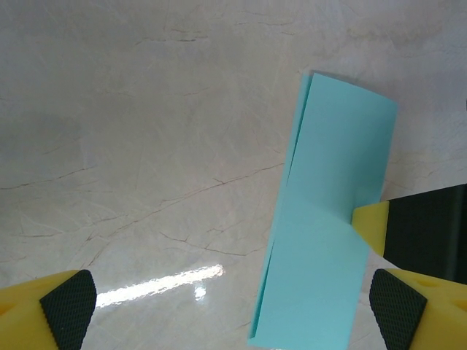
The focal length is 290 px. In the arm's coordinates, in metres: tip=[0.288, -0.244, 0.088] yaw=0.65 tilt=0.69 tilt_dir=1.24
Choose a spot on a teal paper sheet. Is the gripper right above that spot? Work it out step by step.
Teal paper sheet: at (339, 144)
Where the gripper would land: (155, 233)
Error right in the picture ≈ 0.141 m
Error up in the picture ≈ 0.047 m
Picture right, in the arm's axes = (cos(yaw), sin(yaw)) = (cos(0.65), sin(0.65)) = (0.796, 0.605)
Picture up, in the arm's axes = (-sin(yaw), cos(yaw)) = (-0.605, 0.796)
Move = error right × picture right + error up × picture up = 0.141 × (0.796, 0.605) + 0.047 × (-0.605, 0.796) = (0.084, 0.123) m
Goal = tip + move = (0.288, -0.244) + (0.084, 0.123) = (0.372, -0.121) m
Length of the move = √(0.084² + 0.123²) = 0.149 m
Lined up (within 0.02 m)? 0.149 ≥ 0.02, so no
